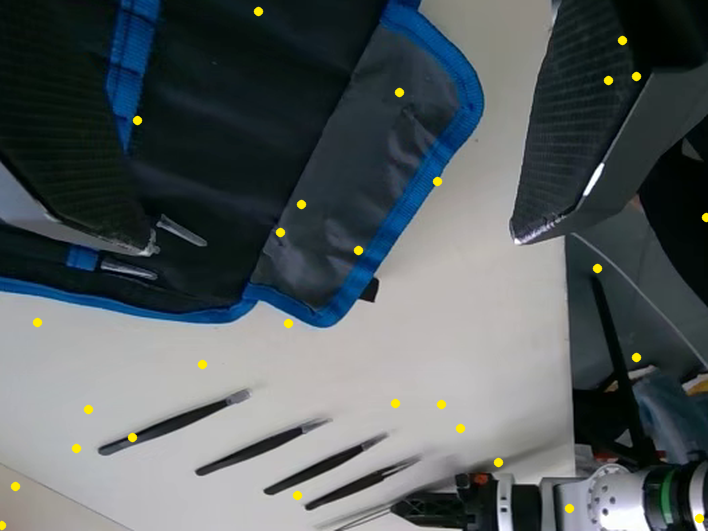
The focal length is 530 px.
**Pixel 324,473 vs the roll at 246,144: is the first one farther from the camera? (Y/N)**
Y.

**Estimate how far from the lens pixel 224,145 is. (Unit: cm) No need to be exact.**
Approximately 21 centimetres.

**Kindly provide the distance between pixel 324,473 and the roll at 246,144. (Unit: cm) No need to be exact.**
Approximately 31 centimetres.

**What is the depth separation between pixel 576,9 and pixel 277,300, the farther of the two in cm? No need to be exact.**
Approximately 20 centimetres.

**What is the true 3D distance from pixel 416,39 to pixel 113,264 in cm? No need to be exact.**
Approximately 16 centimetres.

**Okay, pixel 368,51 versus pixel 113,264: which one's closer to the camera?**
Pixel 368,51.

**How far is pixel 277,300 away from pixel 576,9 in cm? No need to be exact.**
Approximately 22 centimetres.

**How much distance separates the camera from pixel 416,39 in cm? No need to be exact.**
Approximately 19 centimetres.

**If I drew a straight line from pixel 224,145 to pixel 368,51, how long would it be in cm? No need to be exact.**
Approximately 7 centimetres.

